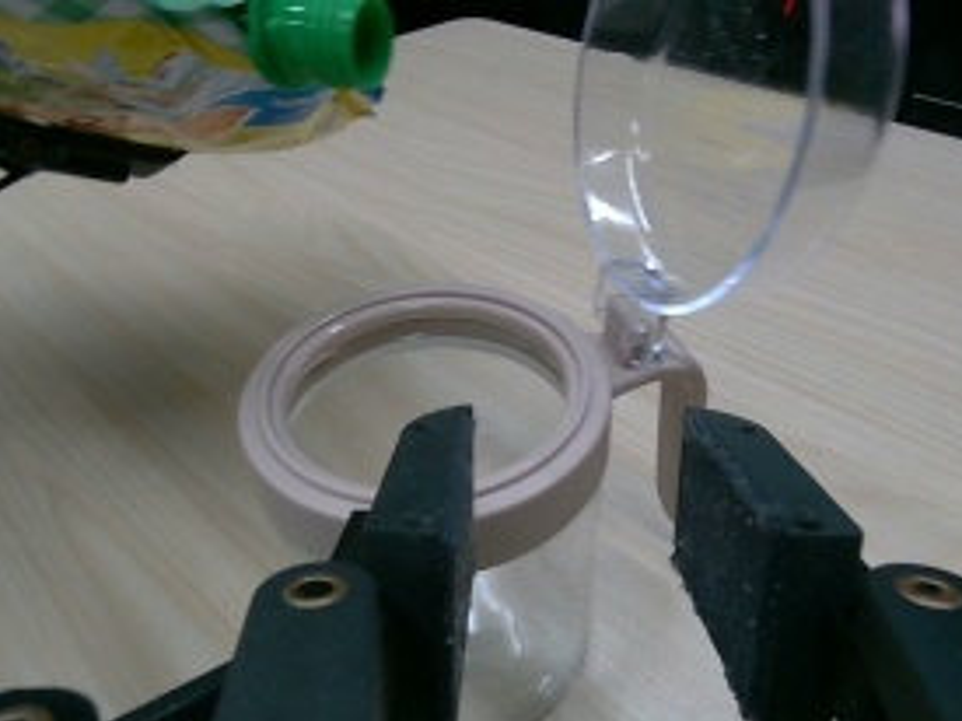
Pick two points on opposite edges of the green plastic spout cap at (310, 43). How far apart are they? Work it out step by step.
Physical span ≈ 2.5 cm
Endpoints: (250, 43), (390, 43)
Span in the image = 390 − 250 = 140 px
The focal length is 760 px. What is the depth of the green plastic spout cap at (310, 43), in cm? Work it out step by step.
Depth = focal length × physical span ÷ span in the image = 760 × 2.5 ÷ 140 = 13.6 cm
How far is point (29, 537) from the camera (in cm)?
25.3
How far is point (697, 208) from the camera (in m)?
0.155
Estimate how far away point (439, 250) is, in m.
0.389
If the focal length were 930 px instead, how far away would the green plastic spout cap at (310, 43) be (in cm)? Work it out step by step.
Depth = focal length × physical span ÷ span in the image = 930 × 2.5 ÷ 140 = 16.6 cm
